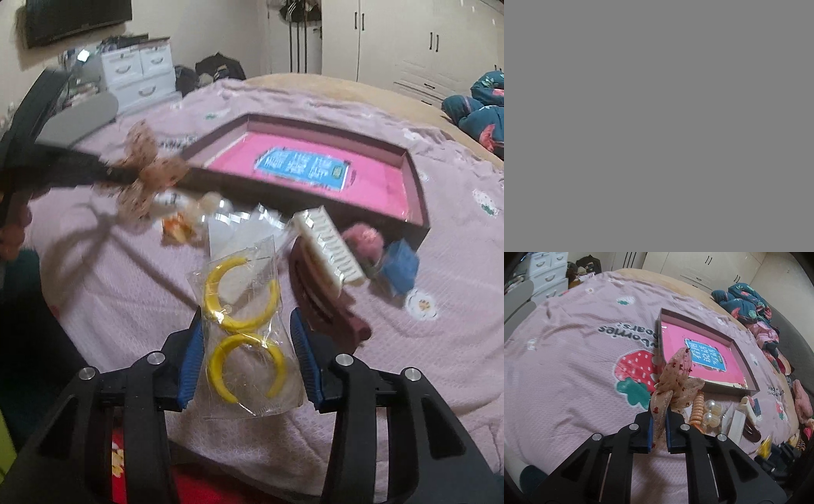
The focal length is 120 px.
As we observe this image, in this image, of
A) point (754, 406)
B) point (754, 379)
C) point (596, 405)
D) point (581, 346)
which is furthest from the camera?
point (754, 379)

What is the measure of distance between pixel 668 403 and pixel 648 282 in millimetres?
670

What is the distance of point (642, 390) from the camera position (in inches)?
6.97

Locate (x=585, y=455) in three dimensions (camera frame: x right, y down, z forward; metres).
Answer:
(-0.042, 0.046, 0.048)

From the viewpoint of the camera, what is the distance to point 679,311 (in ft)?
1.27

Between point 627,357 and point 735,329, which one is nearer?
point 627,357

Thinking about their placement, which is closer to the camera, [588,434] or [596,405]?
[588,434]

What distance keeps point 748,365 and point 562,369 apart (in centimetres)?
47.9

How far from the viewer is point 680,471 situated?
0.12m

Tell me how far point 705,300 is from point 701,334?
0.77 m

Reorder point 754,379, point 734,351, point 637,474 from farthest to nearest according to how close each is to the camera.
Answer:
point 734,351, point 754,379, point 637,474

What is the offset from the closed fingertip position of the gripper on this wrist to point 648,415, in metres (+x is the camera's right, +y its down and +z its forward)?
(-0.008, -0.003, -0.040)

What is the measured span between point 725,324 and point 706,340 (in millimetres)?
315

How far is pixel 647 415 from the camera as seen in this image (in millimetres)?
91

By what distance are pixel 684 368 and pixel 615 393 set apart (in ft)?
0.34

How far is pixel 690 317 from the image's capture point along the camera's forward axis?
399 millimetres

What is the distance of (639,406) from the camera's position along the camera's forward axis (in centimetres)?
16.1

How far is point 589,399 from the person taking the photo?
5.50 inches

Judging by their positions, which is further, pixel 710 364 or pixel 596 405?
pixel 710 364

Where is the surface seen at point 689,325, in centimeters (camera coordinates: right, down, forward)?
(9.7, -15.5, 33.9)

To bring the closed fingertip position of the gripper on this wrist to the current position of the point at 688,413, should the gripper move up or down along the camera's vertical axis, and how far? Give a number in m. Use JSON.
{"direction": "down", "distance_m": 0.027}

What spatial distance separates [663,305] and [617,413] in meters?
0.38

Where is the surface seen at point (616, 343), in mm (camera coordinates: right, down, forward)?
(-81, -63, 214)

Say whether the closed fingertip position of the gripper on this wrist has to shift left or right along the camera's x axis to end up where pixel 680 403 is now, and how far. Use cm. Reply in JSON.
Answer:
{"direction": "right", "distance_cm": 2.4}

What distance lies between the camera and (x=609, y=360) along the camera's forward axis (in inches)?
7.34

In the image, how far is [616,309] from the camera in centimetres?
27.0

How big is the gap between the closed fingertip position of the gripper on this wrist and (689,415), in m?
0.08
